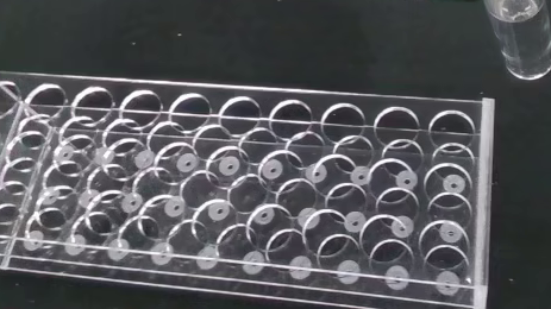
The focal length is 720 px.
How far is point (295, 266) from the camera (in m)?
0.36
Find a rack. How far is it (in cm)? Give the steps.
Pixel: (237, 195)
Edge pixels: (221, 293), (234, 86)
Apparent size = sqrt((234 - 221)**2 + (293 - 86)**2) = 207 px
Physical size ~ 11.4 cm
Distance from the camera = focal length * physical size / apparent size = 720 * 11.4 / 207 = 39.7 cm
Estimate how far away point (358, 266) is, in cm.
35.8
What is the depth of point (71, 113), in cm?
41.9
